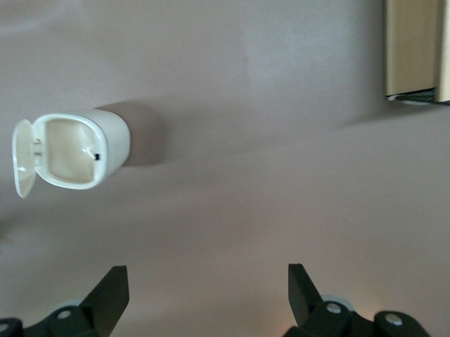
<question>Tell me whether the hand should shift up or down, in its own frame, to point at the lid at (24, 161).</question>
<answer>Move up.</answer>
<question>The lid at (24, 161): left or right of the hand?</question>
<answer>It's left for the lid at (24, 161).</answer>
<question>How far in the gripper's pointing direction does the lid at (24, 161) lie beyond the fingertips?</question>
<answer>28.3 cm.</answer>
